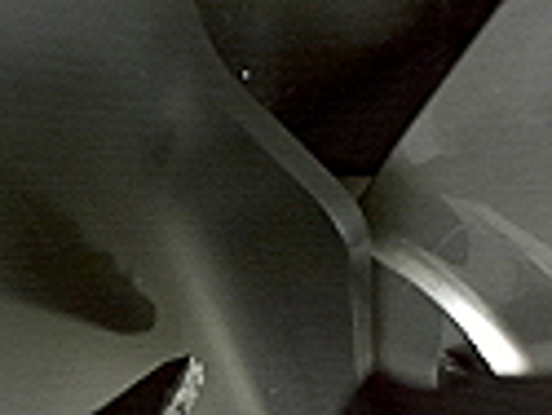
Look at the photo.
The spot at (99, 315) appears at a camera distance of 5 inches.
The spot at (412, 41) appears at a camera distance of 9 inches.
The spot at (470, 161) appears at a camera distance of 4 inches.
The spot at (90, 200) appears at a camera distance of 4 inches.
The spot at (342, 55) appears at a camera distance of 8 inches.
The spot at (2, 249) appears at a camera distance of 4 inches.
